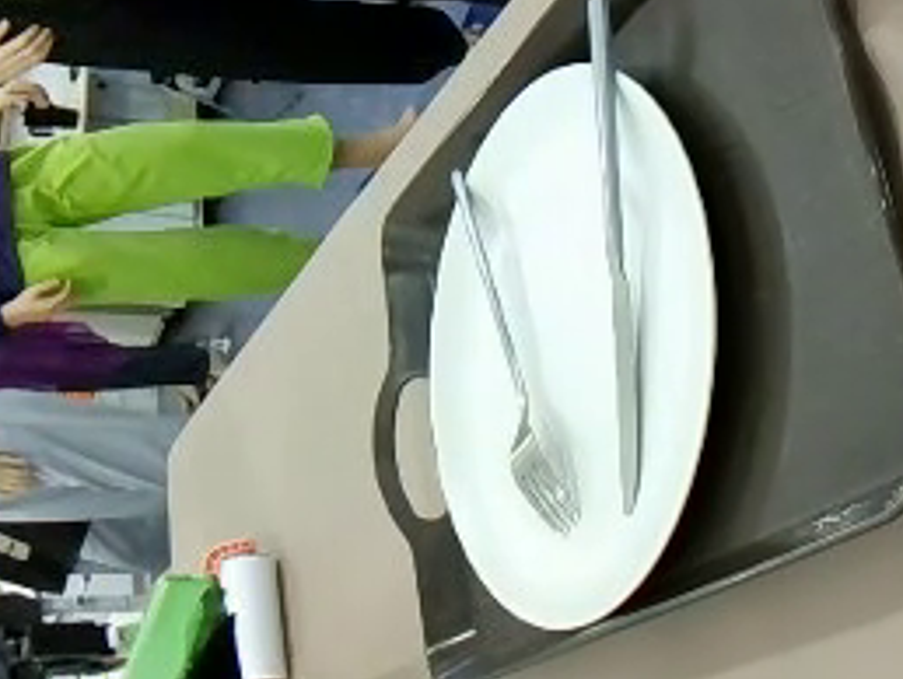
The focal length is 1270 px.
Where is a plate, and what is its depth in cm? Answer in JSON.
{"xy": [554, 582], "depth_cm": 57.2}
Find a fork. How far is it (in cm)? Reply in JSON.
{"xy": [537, 470], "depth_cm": 59.8}
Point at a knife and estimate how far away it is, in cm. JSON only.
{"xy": [600, 8], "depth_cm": 53.9}
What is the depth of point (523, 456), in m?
0.61
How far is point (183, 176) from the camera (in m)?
2.60
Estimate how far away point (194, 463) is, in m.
1.23
